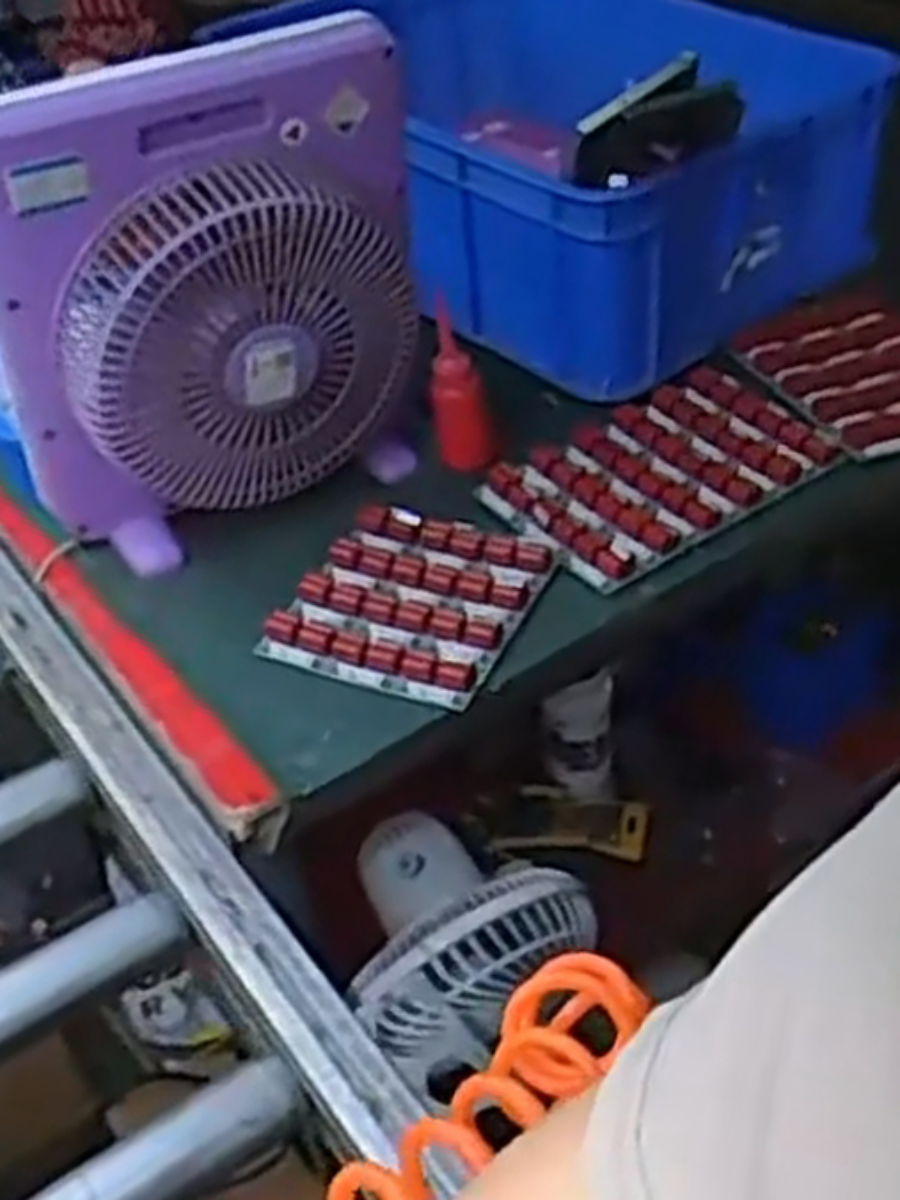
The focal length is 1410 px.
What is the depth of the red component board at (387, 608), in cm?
104.5
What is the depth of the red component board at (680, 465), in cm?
116.5
